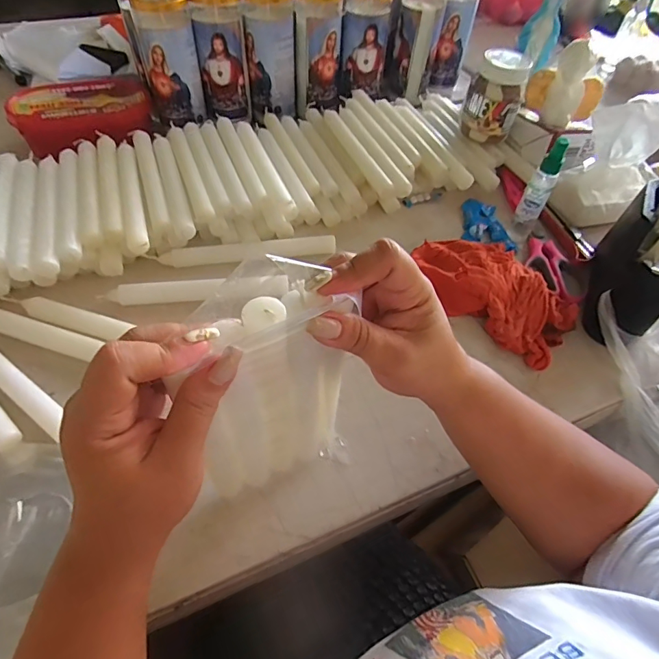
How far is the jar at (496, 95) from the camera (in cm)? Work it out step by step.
Edges: (512, 50), (477, 142)
Actual size ≈ 14.1 cm
Size in pixels = √((512 − 477)² + (142 − 50)²) = 98 px
Focal length ≈ 430 px
Distance = focal length × actual size / size in pixels = 430 × 14.1 / 98 = 61.9 cm
